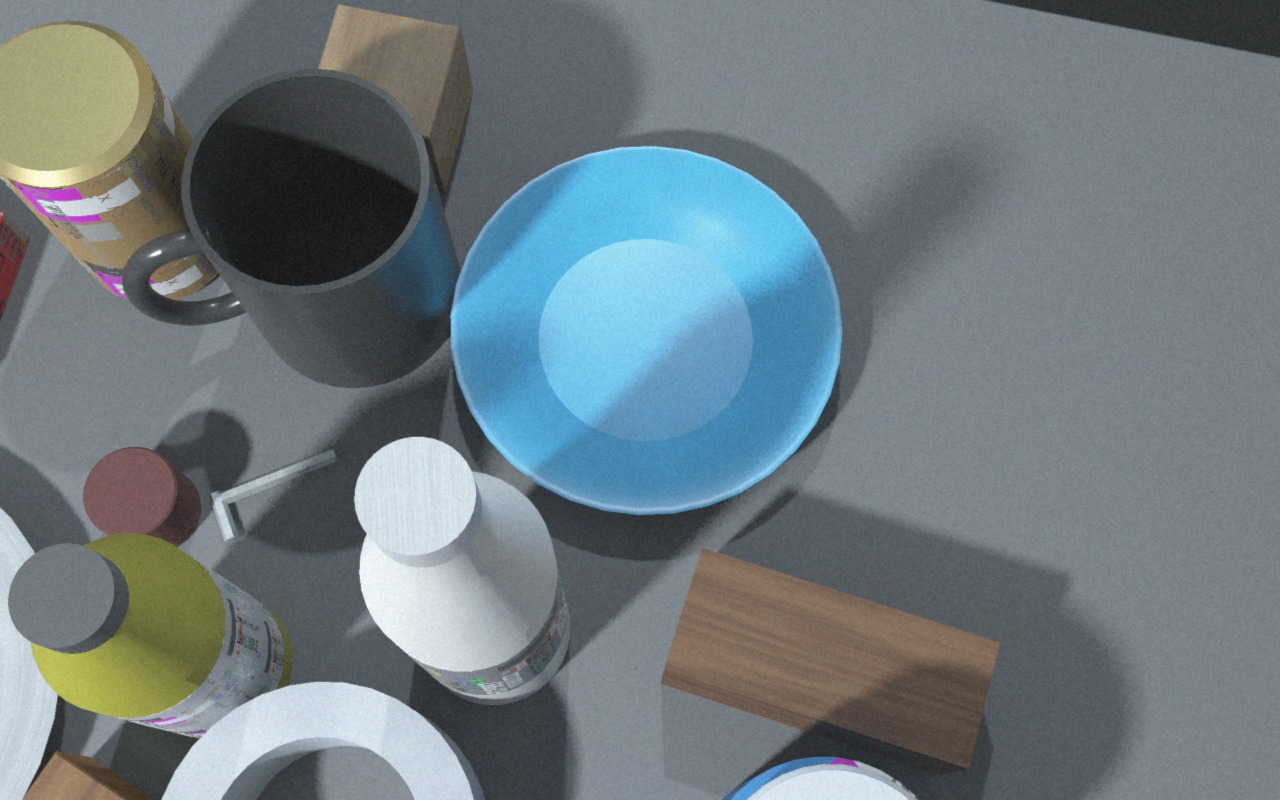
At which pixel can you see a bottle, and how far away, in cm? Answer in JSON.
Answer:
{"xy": [460, 572], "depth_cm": 38.8}

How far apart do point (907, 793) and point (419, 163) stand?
288mm

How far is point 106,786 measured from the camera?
1.720 feet

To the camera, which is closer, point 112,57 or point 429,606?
point 429,606

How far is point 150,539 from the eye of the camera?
46.7 centimetres

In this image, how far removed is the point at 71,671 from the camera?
0.437m

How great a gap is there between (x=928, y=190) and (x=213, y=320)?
12.20 inches

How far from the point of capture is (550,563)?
0.445 metres

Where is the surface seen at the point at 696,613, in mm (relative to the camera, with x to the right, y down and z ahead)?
(21, 78, 533)

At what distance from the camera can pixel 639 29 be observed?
25.98 inches

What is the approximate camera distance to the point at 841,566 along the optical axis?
1.930 ft

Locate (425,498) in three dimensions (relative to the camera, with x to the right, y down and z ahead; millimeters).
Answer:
(-53, 24, 358)

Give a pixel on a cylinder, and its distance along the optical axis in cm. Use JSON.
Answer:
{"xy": [141, 496], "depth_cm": 55.9}

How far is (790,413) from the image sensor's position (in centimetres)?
58.9

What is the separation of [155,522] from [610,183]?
23.1 centimetres

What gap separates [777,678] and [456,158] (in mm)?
271

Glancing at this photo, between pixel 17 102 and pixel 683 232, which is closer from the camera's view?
pixel 17 102

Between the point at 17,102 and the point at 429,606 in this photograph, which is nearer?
the point at 429,606

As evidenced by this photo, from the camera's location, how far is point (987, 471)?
0.600m
